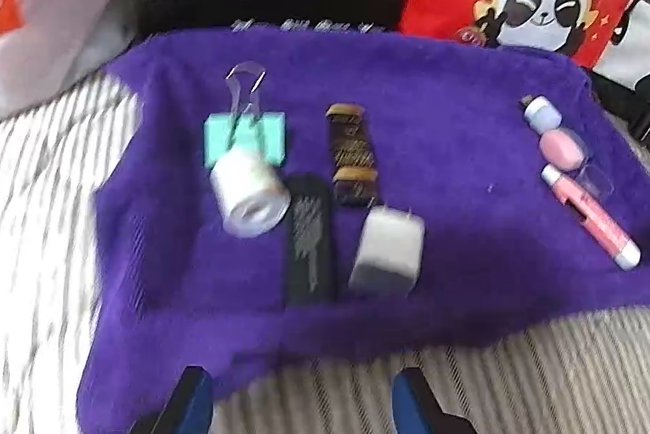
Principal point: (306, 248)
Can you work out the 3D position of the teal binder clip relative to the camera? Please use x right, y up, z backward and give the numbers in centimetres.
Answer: (-3.0, 6.9, -22.4)
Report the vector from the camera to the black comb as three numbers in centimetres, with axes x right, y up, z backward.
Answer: (0.3, 1.1, -19.4)
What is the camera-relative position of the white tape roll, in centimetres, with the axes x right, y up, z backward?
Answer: (-2.3, 3.3, -18.9)
